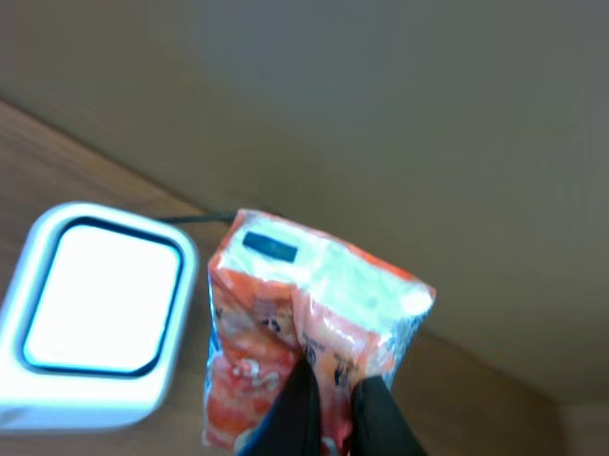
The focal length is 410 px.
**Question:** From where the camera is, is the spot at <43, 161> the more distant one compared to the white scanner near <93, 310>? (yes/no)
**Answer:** yes

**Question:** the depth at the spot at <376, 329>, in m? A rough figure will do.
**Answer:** 0.09 m

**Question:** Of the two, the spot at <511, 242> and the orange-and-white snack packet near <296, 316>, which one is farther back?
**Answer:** the spot at <511, 242>

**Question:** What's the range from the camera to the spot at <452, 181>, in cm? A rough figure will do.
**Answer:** 30 cm

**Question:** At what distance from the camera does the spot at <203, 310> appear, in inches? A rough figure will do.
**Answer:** 14 in

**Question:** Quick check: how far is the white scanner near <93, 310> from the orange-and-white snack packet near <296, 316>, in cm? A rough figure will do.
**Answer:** 18 cm

